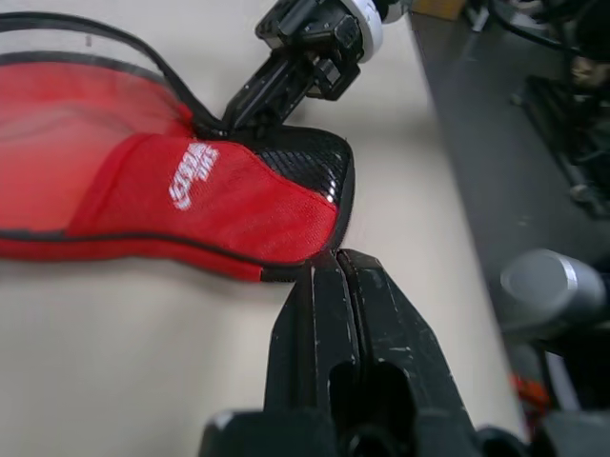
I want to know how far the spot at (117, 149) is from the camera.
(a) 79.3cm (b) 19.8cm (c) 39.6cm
(b) 19.8cm

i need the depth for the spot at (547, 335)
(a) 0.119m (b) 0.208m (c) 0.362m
(c) 0.362m

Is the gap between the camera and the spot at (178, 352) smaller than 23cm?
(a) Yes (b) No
(a) Yes

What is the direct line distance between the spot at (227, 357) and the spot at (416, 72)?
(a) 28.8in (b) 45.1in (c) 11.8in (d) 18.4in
(c) 11.8in

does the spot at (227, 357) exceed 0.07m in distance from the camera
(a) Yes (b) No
(a) Yes

